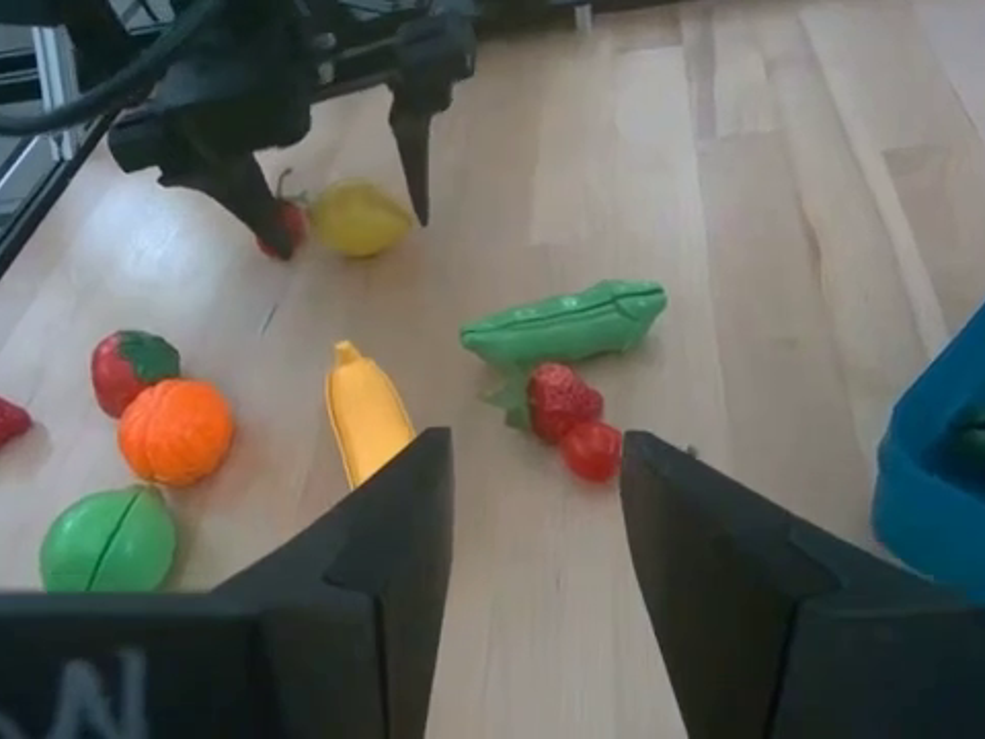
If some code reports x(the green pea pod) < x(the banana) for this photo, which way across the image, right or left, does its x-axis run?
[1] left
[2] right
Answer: [1]
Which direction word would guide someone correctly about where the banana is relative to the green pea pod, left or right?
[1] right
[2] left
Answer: [2]
